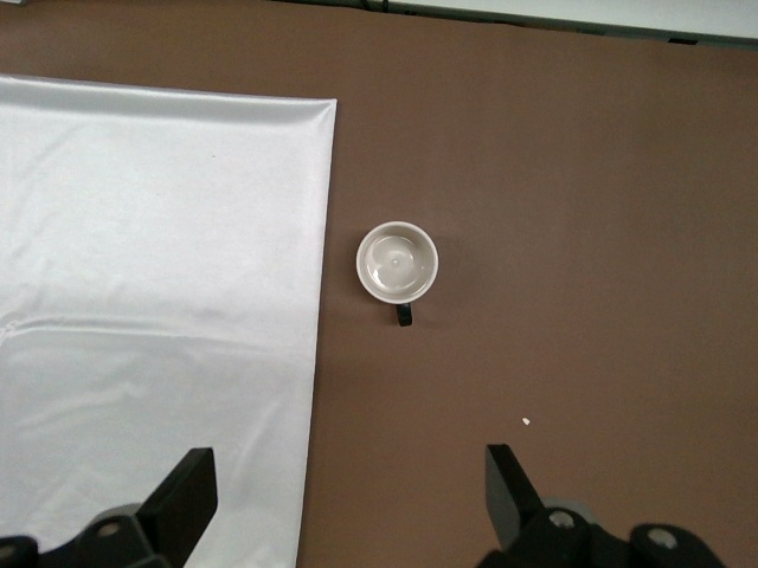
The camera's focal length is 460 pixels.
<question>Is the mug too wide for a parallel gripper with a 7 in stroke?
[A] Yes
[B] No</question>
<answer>[B] No</answer>
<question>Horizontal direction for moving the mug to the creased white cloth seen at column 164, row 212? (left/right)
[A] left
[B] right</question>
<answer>[A] left</answer>
